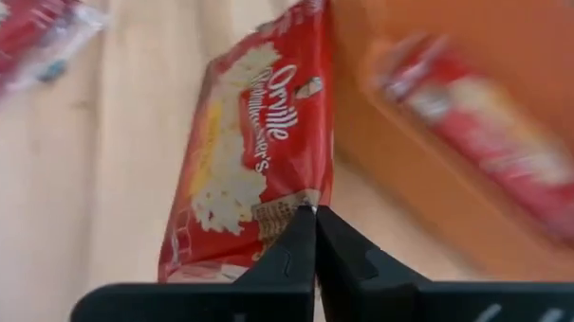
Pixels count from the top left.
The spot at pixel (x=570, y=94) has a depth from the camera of 10.2 inches.
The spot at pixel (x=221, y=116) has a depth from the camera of 6.1 inches.
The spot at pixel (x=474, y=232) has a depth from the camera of 7.8 inches.
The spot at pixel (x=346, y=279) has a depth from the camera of 2.6 inches.
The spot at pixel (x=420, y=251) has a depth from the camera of 9.2 inches.
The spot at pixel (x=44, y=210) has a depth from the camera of 6.4 inches.
